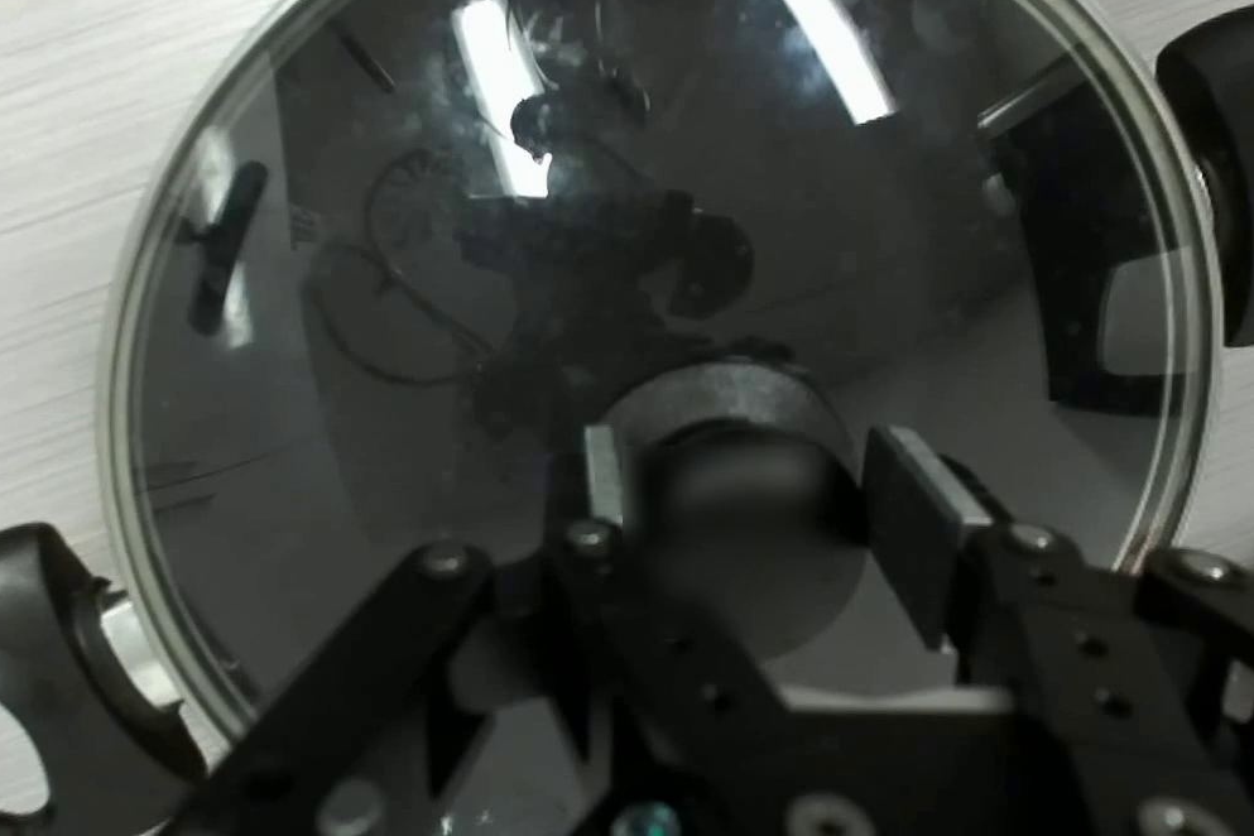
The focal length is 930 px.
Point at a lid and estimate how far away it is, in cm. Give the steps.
Position in the image: (581, 158)
Edge pixels: (108, 369), (1186, 164)
Size in the image = sqrt((1186 - 108)^2 + (369 - 164)^2) = 1097 px
Real size ≈ 24.4 cm
Distance from the camera = focal length * real size / size in the image = 930 * 24.4 / 1097 = 20.7 cm
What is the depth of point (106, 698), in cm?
22.7
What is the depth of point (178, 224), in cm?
19.7
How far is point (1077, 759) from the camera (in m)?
0.08
